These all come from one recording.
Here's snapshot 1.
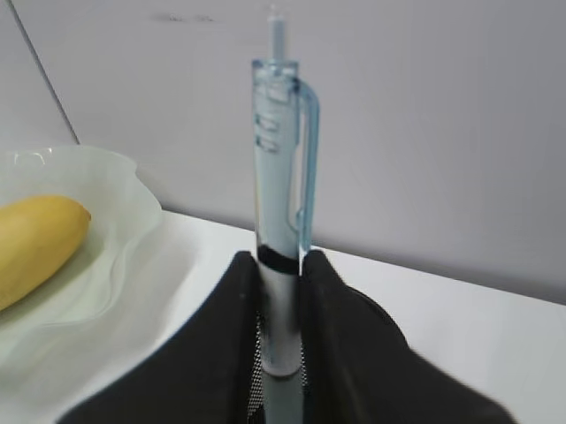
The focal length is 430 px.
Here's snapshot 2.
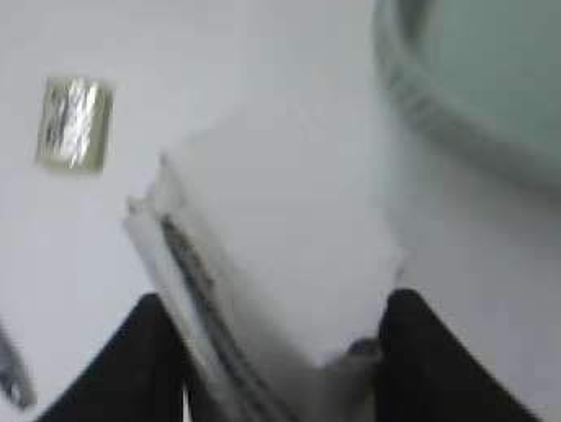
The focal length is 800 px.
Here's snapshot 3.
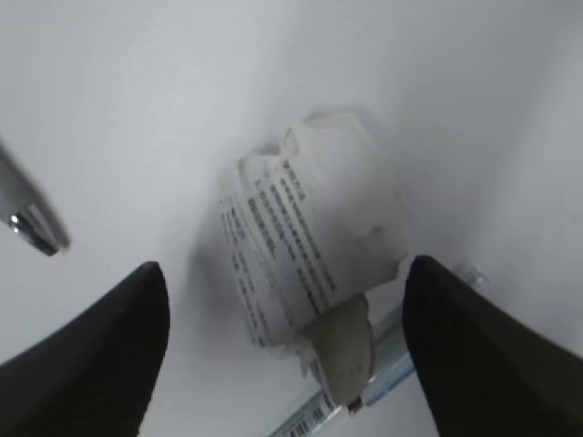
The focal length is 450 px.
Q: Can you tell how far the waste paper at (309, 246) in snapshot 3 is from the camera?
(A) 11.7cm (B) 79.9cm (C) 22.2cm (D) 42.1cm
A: (A) 11.7cm
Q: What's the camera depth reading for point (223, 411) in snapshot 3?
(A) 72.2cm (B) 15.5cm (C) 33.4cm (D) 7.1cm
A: (B) 15.5cm
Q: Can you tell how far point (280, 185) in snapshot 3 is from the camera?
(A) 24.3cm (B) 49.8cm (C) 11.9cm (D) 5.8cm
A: (C) 11.9cm
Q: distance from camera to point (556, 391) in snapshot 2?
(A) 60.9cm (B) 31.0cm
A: (B) 31.0cm
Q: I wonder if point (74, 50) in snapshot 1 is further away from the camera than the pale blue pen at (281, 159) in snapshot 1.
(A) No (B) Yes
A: (B) Yes
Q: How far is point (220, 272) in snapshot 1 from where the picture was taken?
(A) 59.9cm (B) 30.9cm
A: (B) 30.9cm
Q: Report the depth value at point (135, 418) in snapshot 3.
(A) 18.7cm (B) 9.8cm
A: (B) 9.8cm
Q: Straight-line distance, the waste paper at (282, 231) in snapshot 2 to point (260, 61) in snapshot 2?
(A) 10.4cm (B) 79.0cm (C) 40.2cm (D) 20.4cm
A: (D) 20.4cm
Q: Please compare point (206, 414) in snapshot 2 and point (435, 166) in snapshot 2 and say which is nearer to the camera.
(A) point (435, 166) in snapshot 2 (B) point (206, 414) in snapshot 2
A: (B) point (206, 414) in snapshot 2
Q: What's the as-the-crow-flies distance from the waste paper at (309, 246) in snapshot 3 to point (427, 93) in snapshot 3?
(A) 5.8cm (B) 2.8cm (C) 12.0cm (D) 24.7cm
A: (A) 5.8cm
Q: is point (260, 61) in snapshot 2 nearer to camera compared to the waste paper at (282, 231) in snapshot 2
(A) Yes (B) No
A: (B) No
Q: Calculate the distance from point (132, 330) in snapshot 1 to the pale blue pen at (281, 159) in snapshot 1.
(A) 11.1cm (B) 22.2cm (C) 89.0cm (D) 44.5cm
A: (B) 22.2cm
